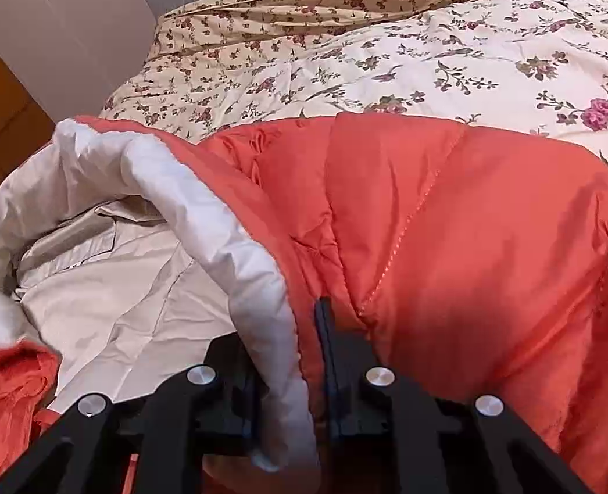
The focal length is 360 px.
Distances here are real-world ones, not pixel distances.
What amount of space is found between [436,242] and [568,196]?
0.174ft

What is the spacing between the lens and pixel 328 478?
8.5 centimetres

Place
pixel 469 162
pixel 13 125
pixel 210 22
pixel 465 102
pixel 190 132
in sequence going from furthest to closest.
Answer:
pixel 13 125, pixel 210 22, pixel 190 132, pixel 465 102, pixel 469 162

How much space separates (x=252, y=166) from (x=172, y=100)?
485mm

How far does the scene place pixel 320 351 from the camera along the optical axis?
9.3 cm

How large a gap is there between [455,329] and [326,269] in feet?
0.161

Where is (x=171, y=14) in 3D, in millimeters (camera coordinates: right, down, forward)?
(-313, -553, 681)

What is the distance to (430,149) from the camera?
0.436ft

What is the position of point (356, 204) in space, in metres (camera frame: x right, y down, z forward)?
(0.019, -0.015, 0.131)

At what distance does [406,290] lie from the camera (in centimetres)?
10.5

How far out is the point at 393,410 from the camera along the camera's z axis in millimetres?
66

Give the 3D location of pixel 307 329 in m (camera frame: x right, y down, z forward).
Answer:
(0.001, 0.022, 0.095)

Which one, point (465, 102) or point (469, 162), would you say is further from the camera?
point (465, 102)

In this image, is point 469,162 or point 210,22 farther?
point 210,22

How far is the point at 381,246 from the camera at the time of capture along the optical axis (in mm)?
118

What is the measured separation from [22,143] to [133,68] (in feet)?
2.026

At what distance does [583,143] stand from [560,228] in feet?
0.236

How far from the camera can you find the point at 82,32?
3.260 ft

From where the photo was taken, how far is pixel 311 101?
23.5 cm

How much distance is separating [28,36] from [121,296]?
159.1cm

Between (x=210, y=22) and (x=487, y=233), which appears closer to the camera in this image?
(x=487, y=233)

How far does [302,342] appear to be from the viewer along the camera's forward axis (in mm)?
93

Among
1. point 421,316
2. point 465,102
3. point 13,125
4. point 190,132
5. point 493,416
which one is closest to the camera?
point 493,416
